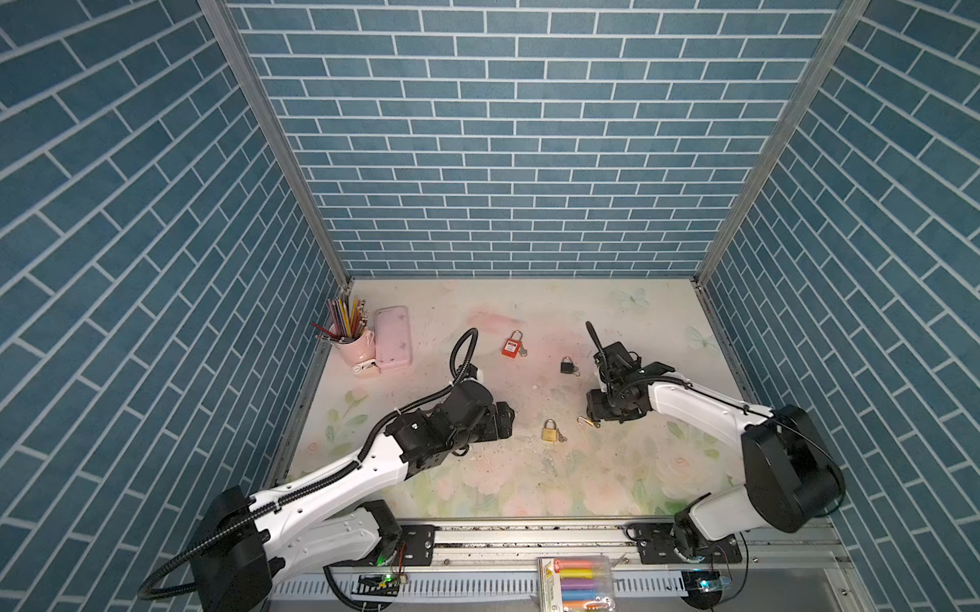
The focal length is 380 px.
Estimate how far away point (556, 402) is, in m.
0.952
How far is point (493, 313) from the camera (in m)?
1.147
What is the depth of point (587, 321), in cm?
78.9
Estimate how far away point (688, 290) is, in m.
1.215
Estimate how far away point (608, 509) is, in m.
0.781
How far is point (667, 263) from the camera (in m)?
1.242
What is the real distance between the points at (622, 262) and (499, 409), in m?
0.734
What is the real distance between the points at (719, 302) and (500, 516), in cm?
91.1
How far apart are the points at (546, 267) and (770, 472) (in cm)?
90.1
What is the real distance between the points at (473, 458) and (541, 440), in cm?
16.5
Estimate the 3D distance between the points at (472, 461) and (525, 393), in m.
0.215
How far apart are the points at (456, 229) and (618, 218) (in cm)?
48.2
